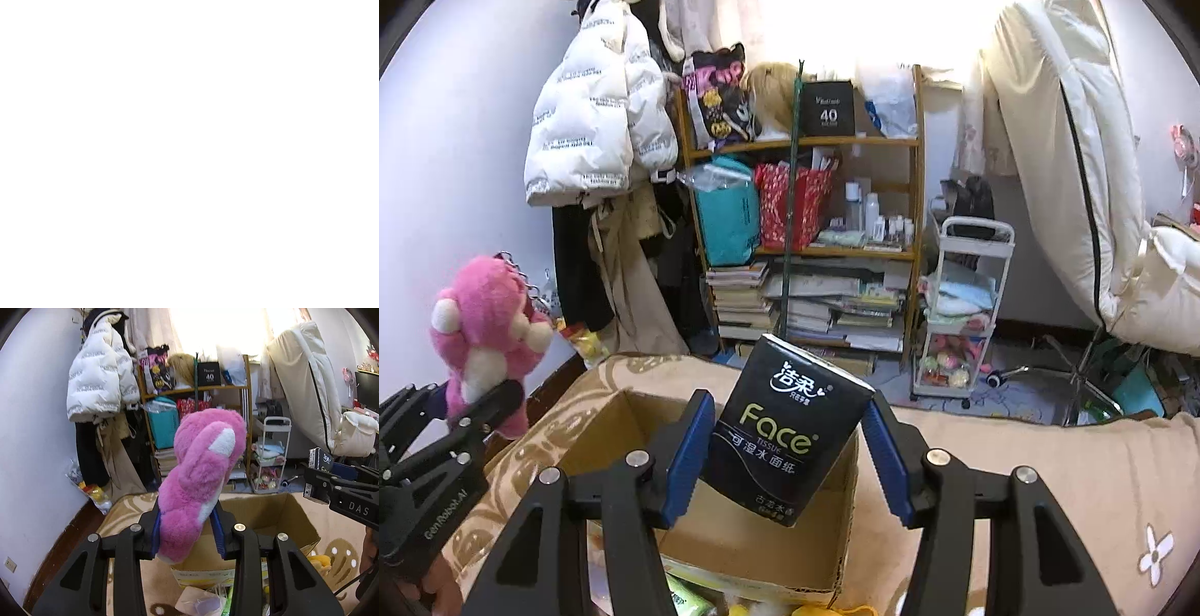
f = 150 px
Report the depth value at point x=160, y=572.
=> Depth: 23.6 cm.
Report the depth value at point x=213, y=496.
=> Depth: 8.8 cm.
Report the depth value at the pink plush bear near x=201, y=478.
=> Depth: 8.2 cm.
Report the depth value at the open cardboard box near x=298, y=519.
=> Depth: 21.2 cm.
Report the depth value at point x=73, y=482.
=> Depth: 75.4 cm.
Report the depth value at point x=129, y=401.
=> Depth: 74.3 cm.
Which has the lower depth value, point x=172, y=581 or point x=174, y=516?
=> Point x=174, y=516, I think.
